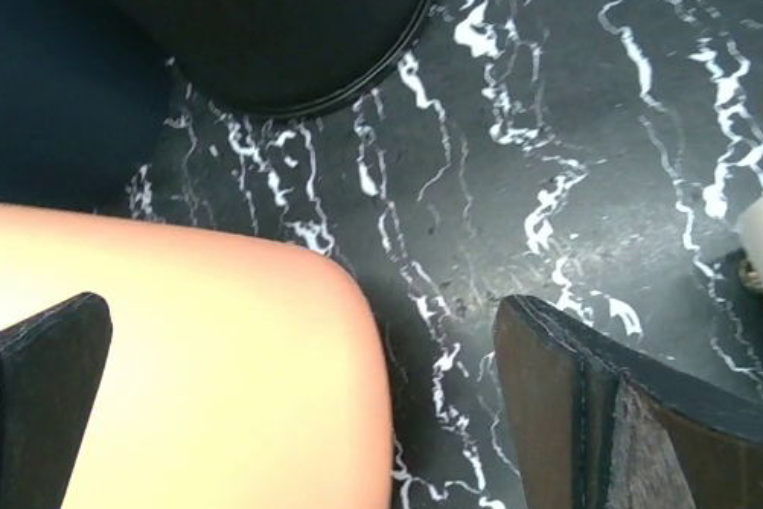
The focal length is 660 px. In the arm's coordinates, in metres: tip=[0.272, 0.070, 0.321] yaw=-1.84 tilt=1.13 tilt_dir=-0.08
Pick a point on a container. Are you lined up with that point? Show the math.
Container: at (229, 488)
Spot straight below the gripper: (493, 348)
Gap right in the picture ≈ -0.081 m
Gap up in the picture ≈ -0.060 m
Picture right, in the arm's axes = (cos(yaw), sin(yaw)) = (cos(-1.84), sin(-1.84)) = (-0.266, -0.964)
Picture up, in the arm's axes = (-sin(yaw), cos(yaw)) = (0.964, -0.266)
Move = gap right * picture right + gap up * picture up = -0.081 * (-0.266, -0.964) + (-0.060) * (0.964, -0.266) = (-0.036, 0.094) m
Goal = tip + move = (0.272, 0.070) + (-0.036, 0.094) = (0.236, 0.164) m
Distance to move = sqrt((-0.036)^2 + 0.094^2) = 0.101 m
Lined up (within 0.02 m)? 0.101 >= 0.02, so no
